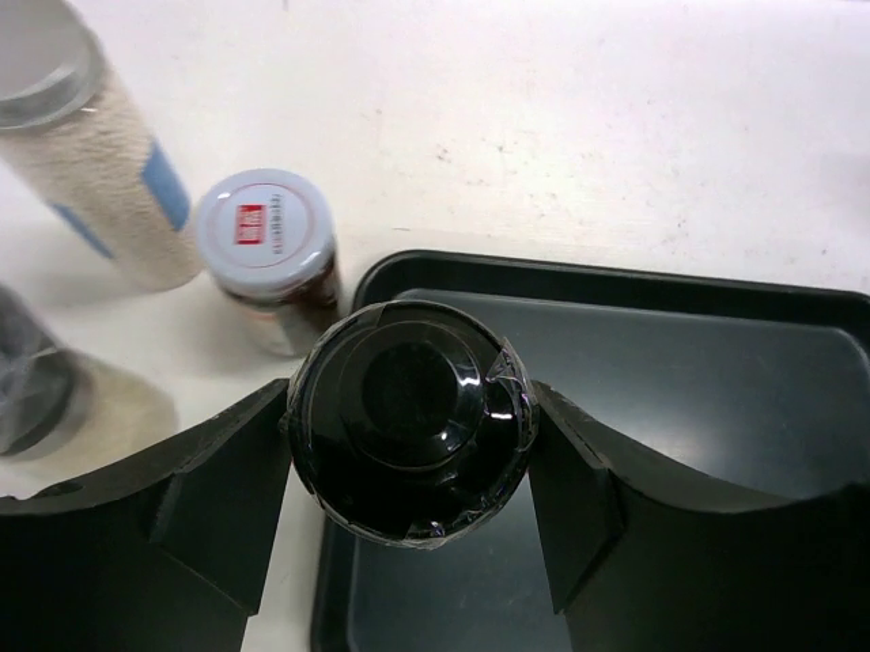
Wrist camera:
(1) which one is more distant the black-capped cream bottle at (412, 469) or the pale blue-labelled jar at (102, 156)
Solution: the pale blue-labelled jar
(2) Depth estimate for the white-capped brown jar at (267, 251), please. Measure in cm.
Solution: 22.7 cm
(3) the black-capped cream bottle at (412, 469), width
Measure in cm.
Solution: 5.5 cm
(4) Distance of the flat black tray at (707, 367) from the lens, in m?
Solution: 0.323 m
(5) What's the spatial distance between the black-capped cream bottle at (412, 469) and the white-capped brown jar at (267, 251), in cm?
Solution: 14.7 cm
